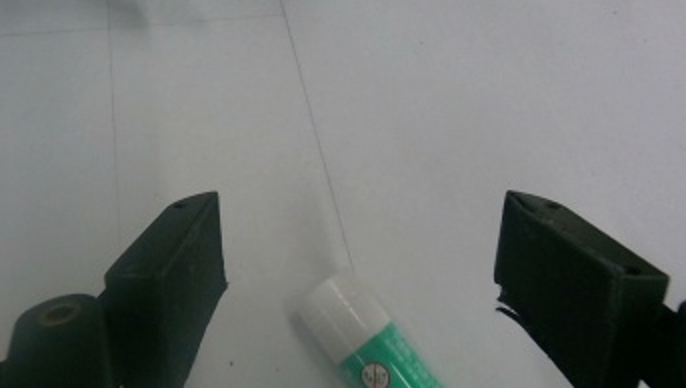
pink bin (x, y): No pink bin visible
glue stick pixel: (389,367)
